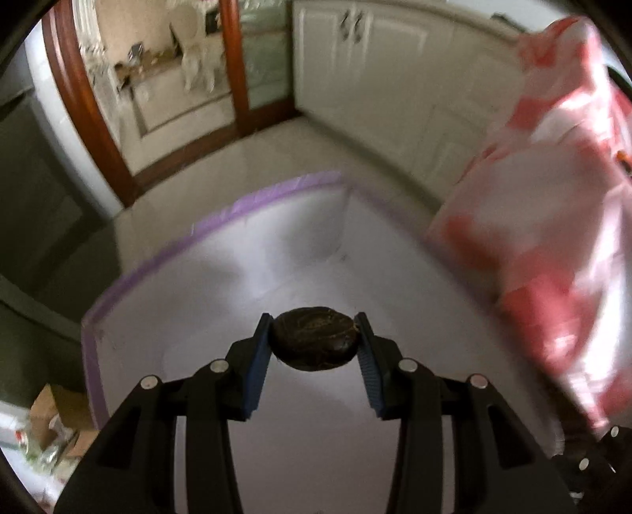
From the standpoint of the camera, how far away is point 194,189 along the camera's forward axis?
1.031 m

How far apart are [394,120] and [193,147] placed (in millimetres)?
1111

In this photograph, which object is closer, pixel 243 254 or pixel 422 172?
pixel 243 254

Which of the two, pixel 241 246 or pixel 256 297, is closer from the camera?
pixel 241 246

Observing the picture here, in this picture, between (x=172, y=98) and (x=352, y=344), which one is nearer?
(x=352, y=344)

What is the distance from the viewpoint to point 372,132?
92.5cm

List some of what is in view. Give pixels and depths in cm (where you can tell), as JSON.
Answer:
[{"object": "dark wrinkled fruit", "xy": [315, 343], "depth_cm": 9.8}, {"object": "checked tablecloth", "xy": [553, 236]}, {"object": "white purple-rimmed bin", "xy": [165, 252], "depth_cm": 15.0}]

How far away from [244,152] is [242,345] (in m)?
1.274

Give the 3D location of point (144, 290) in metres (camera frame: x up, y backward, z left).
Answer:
(-0.024, -0.153, 0.132)

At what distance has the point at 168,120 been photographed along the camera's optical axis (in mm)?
1442

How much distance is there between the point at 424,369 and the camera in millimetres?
74

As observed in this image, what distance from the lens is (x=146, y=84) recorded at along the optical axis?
140.5cm

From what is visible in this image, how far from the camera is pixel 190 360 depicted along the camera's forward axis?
212mm

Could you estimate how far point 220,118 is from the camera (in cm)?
136.0

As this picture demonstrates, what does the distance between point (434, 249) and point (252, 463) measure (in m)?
0.248

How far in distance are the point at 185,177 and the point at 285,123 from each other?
0.681 meters

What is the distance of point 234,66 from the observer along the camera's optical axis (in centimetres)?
93.9

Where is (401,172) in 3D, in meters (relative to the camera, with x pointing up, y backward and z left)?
(0.374, -0.958, -0.370)
